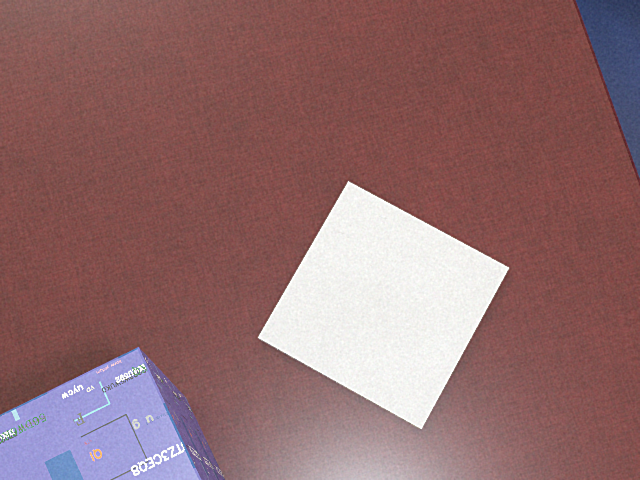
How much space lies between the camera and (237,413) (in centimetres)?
68.3

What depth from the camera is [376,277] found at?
69.3 cm

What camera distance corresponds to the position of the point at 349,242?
2.288 ft

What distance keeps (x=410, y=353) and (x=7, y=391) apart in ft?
0.668

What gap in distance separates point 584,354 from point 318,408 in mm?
137

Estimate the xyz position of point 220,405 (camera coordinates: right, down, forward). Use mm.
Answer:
(-50, 83, 684)

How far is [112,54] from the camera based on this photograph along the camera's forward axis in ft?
2.387

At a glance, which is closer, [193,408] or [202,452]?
[202,452]

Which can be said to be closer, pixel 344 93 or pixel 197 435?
pixel 197 435

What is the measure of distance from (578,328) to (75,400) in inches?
11.12

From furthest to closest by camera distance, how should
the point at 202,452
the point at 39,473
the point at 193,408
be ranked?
the point at 193,408
the point at 202,452
the point at 39,473

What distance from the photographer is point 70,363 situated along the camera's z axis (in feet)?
2.263

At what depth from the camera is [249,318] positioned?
694 mm

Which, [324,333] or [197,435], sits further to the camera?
[324,333]

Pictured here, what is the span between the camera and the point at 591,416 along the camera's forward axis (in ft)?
2.230

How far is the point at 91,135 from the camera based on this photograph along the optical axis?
2.353 feet

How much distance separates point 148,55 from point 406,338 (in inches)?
8.04

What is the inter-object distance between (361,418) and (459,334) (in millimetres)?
65

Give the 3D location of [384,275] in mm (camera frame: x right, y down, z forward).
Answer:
(33, 18, 693)

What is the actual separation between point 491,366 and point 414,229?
0.261 feet

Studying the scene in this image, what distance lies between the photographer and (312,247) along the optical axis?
69.7 centimetres

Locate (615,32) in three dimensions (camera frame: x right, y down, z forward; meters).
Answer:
(0.296, -0.208, 1.367)

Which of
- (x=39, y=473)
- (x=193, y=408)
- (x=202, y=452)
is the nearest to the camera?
(x=39, y=473)
